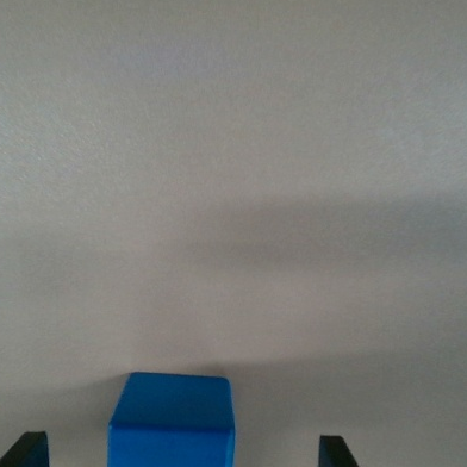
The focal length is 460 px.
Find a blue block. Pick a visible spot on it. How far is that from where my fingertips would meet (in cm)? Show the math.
Where the fingertips would meet: at (188, 447), depth ≈ 16.4 cm
Blue block: at (172, 425), depth ≈ 17.6 cm
Forward = object depth − fingertip depth = 17.6 − 16.4 = 1.2 cm
Right of the fingertips ≈ -0.7 cm
Down from the fingertips ≈ -0.4 cm
Straight-line distance = √(forward² + right² + down²) = √(1.2² + (-0.7)² + (-0.4)²) = 1.4 cm
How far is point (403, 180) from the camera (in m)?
0.204
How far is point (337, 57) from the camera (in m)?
0.193
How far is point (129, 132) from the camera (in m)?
0.196
